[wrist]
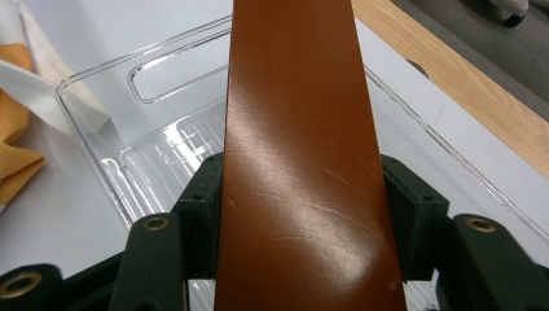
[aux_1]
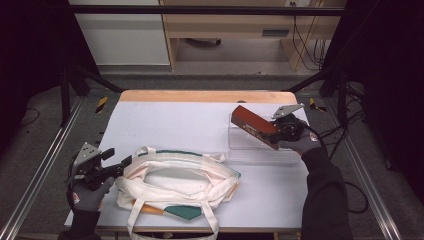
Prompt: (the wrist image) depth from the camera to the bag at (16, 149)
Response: 17.0 centimetres

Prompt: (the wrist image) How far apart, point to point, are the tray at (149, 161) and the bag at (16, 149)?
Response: 7.5 centimetres

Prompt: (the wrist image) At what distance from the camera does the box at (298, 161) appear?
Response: 8.6 centimetres

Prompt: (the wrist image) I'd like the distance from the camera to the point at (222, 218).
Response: 7.8 centimetres

